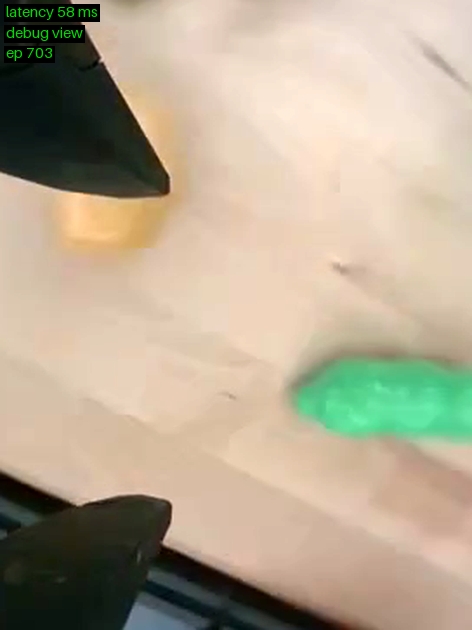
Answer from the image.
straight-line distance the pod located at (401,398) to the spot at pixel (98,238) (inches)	5
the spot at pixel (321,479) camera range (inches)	10
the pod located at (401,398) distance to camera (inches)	8
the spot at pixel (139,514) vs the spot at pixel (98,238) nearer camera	spot at pixel (139,514)
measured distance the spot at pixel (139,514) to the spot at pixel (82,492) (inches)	6
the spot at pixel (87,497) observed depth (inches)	9
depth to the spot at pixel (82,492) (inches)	9
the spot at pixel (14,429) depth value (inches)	9
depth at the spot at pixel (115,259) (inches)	8
